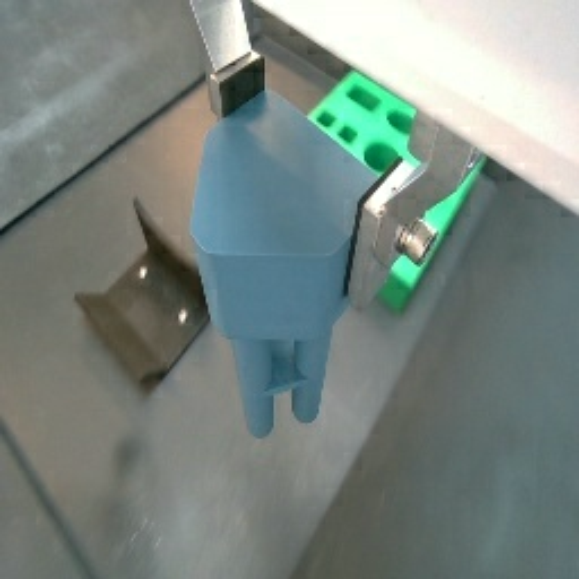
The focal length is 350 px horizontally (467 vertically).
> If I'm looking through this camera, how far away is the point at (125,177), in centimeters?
53.5 centimeters.
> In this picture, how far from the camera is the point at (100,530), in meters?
0.339 meters.
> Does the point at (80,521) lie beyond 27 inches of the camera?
No.
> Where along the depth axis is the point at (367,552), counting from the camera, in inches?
11.4 inches.
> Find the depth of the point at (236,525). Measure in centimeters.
34.5 centimeters.
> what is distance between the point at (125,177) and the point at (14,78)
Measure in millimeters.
165 millimeters.
